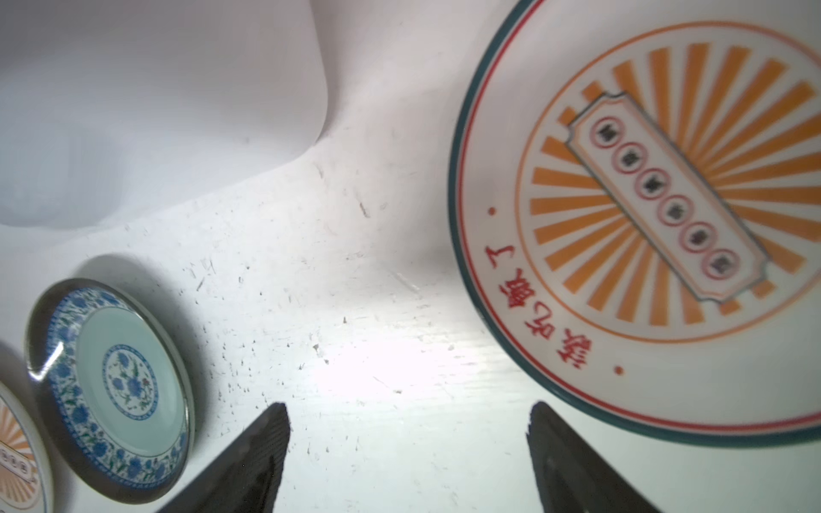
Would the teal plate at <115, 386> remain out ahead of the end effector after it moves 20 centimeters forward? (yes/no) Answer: No.
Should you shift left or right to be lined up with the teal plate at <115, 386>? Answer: Left.
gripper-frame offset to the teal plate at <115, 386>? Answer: 21.4 centimeters to the left; 9.0 centimeters down; 8.8 centimeters forward.
